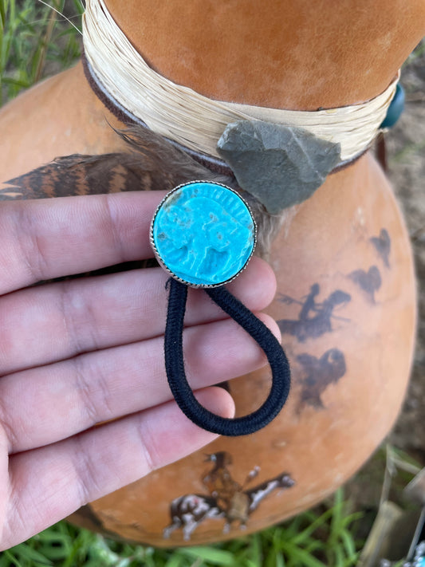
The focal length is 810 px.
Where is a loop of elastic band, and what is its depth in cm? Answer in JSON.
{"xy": [180, 374], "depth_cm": 18.0}
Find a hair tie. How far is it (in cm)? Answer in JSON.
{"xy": [210, 262], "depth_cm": 18.0}
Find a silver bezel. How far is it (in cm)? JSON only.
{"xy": [158, 253], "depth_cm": 17.9}
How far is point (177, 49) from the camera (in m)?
0.17
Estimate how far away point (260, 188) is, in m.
0.18
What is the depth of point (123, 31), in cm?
17.6
